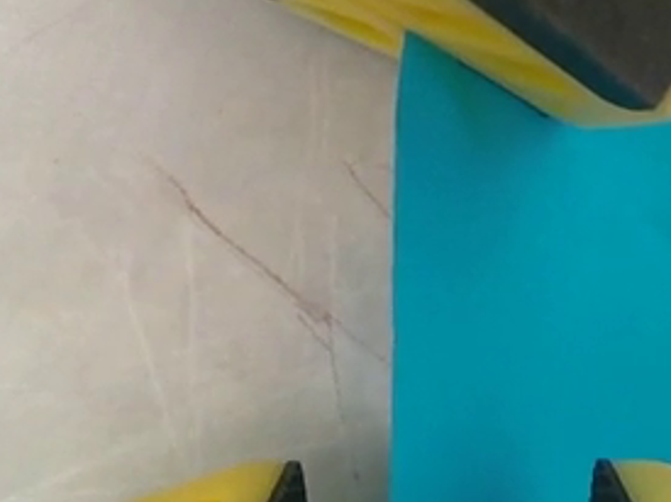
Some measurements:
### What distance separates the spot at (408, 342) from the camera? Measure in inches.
Roughly 4.5 inches.

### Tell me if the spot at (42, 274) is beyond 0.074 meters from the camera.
yes

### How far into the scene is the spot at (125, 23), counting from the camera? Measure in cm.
Depth: 12.6 centimeters.

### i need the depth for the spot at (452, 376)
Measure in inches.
It's about 4.5 inches away.

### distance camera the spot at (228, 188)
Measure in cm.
It's about 12.2 centimeters away.

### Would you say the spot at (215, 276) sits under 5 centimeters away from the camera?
no

